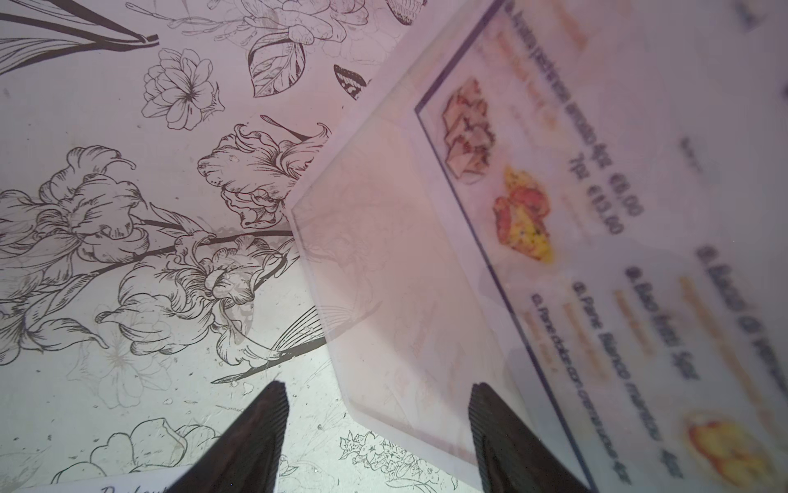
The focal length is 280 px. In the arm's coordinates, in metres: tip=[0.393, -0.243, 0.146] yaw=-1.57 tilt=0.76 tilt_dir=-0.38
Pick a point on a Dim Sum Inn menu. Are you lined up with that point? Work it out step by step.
Dim Sum Inn menu: pixel (573, 155)
Spot straight below the gripper: (323, 348)
Gap right in the image ~ 0.031 m
Gap up in the image ~ 0.063 m
Image right, in the arm's axes = (cos(yaw), sin(yaw)) = (cos(-1.57), sin(-1.57)) = (0.001, -1.000)
Image up, in the arm's axes = (-sin(yaw), cos(yaw)) = (1.000, 0.001)
Move = gap right * image right + gap up * image up = 0.031 * (0.001, -1.000) + 0.063 * (1.000, 0.001) = (0.063, -0.031) m
Target = tip + move = (0.393, -0.243) + (0.063, -0.031) = (0.456, -0.274) m
Length of the move = sqrt(0.063**2 + (-0.031)**2) = 0.070 m
Lined up (within 0.02 m)? 0.070 >= 0.02, so no
